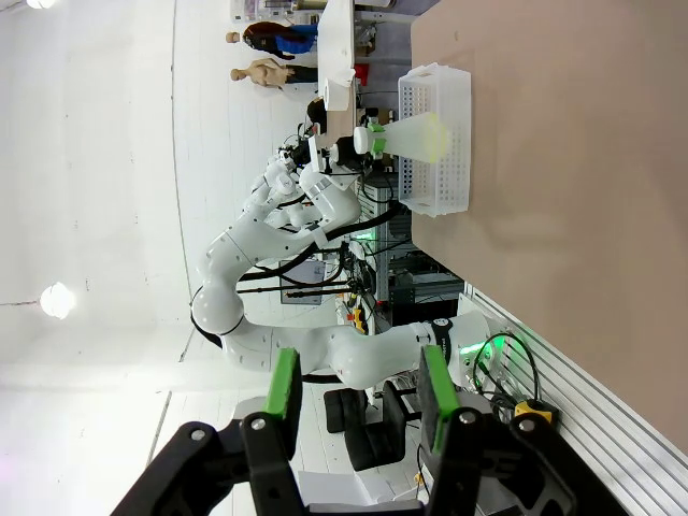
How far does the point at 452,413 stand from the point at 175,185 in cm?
462.4

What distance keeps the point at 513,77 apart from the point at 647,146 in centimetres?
27.9

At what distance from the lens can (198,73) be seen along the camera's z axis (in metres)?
3.89

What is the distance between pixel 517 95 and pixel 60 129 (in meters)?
4.91

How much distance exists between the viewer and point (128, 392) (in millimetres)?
3098

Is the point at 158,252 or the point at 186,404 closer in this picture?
the point at 186,404

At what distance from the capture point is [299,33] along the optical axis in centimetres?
340.5

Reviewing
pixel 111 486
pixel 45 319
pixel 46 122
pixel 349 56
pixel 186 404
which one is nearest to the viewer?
pixel 349 56

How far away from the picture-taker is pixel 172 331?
4.32 metres

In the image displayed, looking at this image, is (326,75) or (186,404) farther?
(186,404)

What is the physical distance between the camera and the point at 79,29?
10.640 ft

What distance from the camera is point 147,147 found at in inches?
155.23

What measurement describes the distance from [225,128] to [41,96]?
2.46m

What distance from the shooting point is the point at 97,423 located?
8.650 feet

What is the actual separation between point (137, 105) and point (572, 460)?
15.775ft

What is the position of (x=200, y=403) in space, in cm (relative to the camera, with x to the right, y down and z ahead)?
(-127.4, 122.6, 309.6)

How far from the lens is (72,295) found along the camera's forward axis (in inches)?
158.85

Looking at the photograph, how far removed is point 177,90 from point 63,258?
2.46m

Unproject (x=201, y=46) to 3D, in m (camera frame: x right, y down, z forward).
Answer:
(-1.670, -2.508, 3.799)

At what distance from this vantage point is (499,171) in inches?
23.68

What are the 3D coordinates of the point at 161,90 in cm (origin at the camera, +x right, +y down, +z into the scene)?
(-211.1, -198.1, 381.0)

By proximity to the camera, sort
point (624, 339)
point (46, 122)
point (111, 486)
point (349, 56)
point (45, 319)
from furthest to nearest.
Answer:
point (45, 319), point (46, 122), point (111, 486), point (349, 56), point (624, 339)

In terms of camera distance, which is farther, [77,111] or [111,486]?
[77,111]
